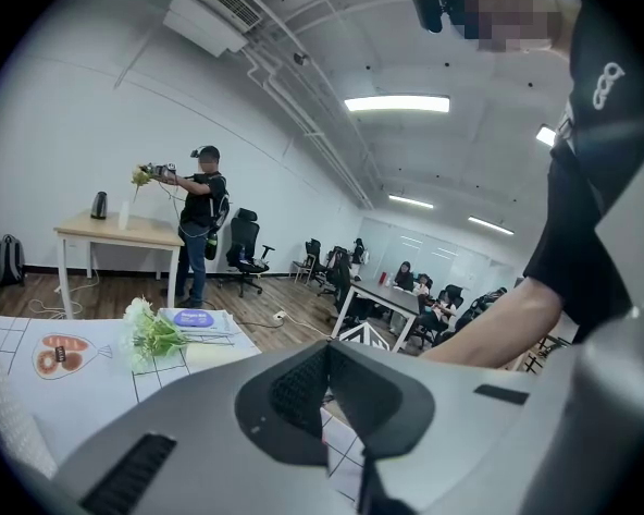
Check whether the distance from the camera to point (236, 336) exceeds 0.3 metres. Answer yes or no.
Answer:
Yes
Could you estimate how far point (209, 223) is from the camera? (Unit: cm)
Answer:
144.8 centimetres
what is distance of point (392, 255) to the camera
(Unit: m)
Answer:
5.059 metres
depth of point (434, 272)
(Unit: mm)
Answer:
4291 millimetres
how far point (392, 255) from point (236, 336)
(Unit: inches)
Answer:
208.0 inches
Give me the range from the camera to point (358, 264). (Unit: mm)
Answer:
5074 millimetres
